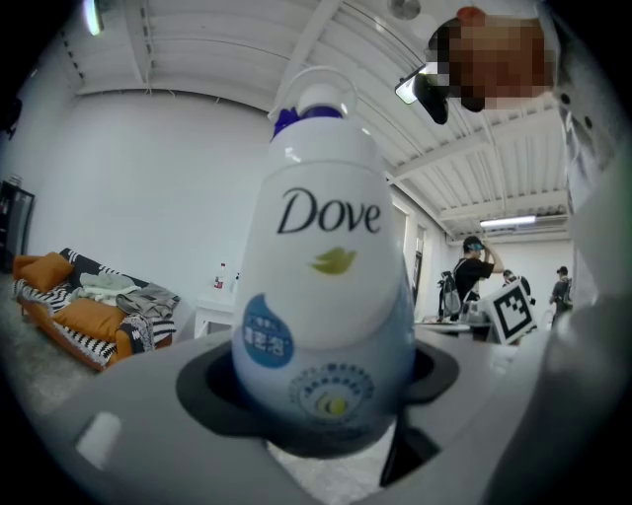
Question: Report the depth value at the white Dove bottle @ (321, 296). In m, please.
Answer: 0.05 m

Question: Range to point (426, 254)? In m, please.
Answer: 2.92 m

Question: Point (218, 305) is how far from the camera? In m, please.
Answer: 0.72 m

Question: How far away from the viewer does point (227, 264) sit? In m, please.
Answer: 1.19 m

